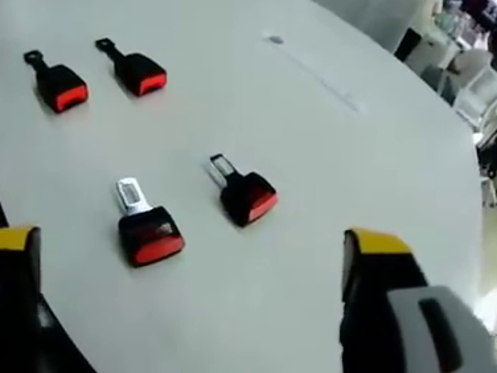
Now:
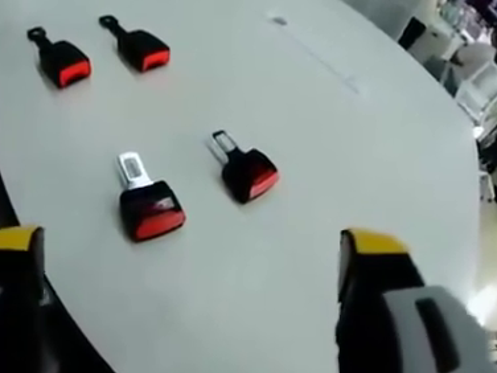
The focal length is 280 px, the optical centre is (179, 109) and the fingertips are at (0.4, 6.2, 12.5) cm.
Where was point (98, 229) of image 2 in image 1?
[97, 254]
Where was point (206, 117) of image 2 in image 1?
[204, 138]
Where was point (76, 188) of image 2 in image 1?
[74, 213]
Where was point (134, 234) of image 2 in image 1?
[133, 260]
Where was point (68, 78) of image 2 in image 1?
[64, 103]
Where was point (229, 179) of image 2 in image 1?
[228, 202]
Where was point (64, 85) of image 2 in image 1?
[61, 110]
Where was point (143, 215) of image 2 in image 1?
[142, 240]
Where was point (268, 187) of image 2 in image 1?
[267, 209]
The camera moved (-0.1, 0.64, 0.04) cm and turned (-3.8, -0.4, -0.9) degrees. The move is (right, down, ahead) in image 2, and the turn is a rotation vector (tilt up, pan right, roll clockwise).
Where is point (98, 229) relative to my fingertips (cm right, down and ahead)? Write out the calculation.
Match in image 1: (97, 254)
Lens distortion: too large to triangulate
Depth by eye ≈ 22.8 cm
Right of the camera ≈ -7.3 cm
Down from the camera ≈ 10.9 cm
Offset = (right, down, depth) - fingertips = (-7.3, 10.9, 22.8) - (0.4, 6.2, 12.5) = (-7.7, 4.7, 10.3) cm
Between the fingers? no
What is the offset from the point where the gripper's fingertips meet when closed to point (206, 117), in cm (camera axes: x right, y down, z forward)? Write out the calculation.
Match in image 1: (204, 138)
Lens distortion: small
Without the rotation = (204, 138) rotated by (3.8, 0.4, 0.9) degrees = (206, 120)
Disparity in y = 120 - 117 = 3 px, too small to triangulate
Depth by eye ≈ 34.6 cm
Right of the camera = (x - centre x) · depth / focal length = (206 - 179) · 34.6 / 280 = 3.3 cm
Down from the camera = (y - centre y) · depth / focal length = (117 - 109) · 34.6 / 280 = 1.0 cm
Offset = (right, down, depth) - fingertips = (3.3, 1.0, 34.6) - (0.4, 6.2, 12.5) = (2.9, -5.2, 22.1) cm
Between the fingers? no
